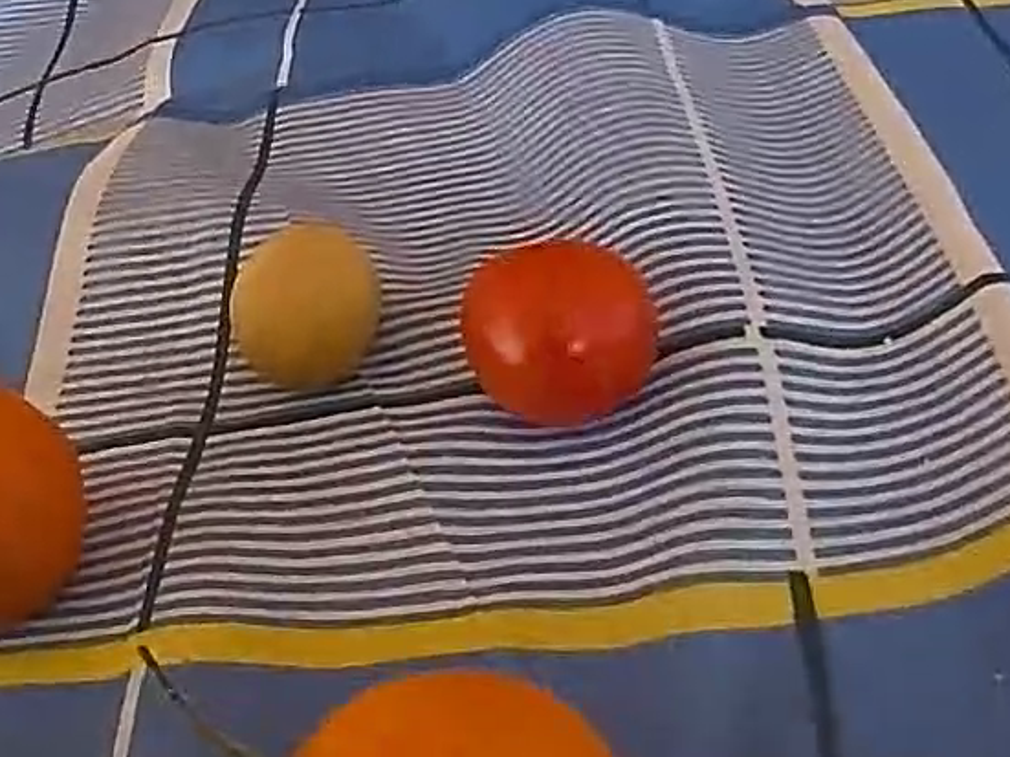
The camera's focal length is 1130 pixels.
If you stuck a marker halfway between the red tomato located at (559, 330) and the small tan fruit located at (303, 303), which side of the marker would the small tan fruit located at (303, 303) be on, right or left?

left

Working right-to-left across the frame, which of the red tomato located at (559, 330) and the small tan fruit located at (303, 303) gets handled last, the red tomato located at (559, 330) or the small tan fruit located at (303, 303)?

the small tan fruit

